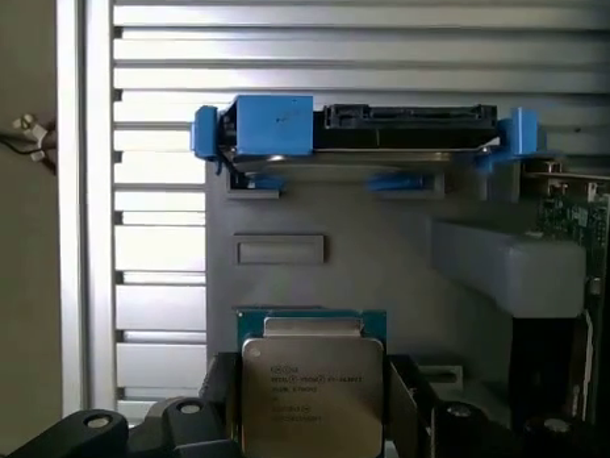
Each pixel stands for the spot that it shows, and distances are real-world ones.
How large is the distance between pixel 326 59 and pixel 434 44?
69mm

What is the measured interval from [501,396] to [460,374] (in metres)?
0.043

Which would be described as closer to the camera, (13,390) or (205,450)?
(205,450)

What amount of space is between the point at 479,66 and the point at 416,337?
0.177m

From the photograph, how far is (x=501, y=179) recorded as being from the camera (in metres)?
0.309

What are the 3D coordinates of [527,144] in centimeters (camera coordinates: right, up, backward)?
(7.2, 2.7, -17.0)

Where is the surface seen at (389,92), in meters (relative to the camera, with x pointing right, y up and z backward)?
(0.054, 0.087, -0.332)

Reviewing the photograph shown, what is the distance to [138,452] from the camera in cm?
9.5

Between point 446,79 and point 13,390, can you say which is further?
point 13,390

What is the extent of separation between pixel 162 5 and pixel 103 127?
8.5 centimetres

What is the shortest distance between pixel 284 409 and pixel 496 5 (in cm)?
29.6

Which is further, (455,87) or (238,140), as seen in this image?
(455,87)

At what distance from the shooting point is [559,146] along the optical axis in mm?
340

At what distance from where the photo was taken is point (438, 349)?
337 millimetres

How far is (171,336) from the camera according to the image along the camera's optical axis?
33.7 centimetres

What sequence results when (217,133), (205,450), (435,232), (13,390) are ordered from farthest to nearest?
1. (13,390)
2. (435,232)
3. (217,133)
4. (205,450)

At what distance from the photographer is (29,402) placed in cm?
115.6

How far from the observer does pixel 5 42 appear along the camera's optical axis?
1099 millimetres

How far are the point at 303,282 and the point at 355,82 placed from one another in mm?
131

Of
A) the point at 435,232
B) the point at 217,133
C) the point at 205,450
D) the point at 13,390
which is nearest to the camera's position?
the point at 205,450

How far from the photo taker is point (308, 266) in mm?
325

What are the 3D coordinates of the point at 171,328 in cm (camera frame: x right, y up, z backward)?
(-8.7, -6.5, -33.5)

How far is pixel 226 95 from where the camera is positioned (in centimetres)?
32.7
